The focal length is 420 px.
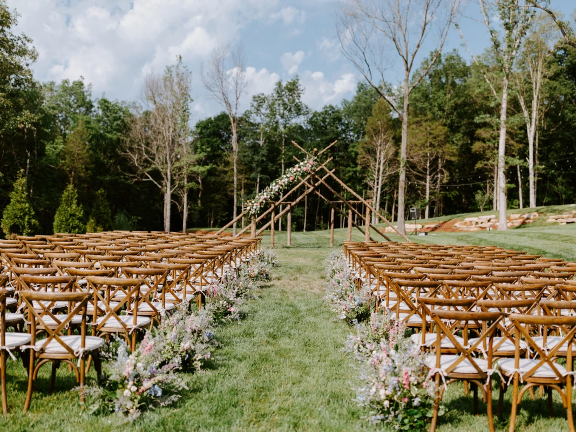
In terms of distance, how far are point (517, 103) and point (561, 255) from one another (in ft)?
107

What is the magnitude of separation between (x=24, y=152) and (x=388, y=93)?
1502 inches

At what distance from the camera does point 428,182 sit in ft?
137

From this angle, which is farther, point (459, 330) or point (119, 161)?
point (119, 161)

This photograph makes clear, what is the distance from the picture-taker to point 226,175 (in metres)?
48.5

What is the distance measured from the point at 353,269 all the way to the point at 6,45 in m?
26.5

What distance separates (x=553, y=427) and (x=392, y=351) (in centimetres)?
164

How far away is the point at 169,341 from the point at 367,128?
4350 centimetres

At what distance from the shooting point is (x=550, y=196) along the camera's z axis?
4632 cm

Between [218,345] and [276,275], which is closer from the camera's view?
[218,345]

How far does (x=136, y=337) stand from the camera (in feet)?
20.4

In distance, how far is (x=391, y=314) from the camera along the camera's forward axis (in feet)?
20.9

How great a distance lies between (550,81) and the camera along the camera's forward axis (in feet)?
126

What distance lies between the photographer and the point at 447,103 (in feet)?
150

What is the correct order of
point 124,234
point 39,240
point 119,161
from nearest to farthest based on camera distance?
point 39,240
point 124,234
point 119,161

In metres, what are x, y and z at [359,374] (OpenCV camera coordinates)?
(0.88, 1.96, 5.15)

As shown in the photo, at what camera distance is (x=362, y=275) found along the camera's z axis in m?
9.77

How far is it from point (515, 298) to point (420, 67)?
4838 centimetres

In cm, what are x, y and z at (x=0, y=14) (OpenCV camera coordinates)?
(-1677, -1173, 2481)

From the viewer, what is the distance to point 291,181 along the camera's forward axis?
786 inches

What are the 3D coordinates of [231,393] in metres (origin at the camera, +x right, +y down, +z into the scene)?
(-0.60, 1.90, 4.49)

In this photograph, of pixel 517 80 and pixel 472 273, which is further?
pixel 517 80

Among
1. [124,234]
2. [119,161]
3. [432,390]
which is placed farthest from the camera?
[119,161]
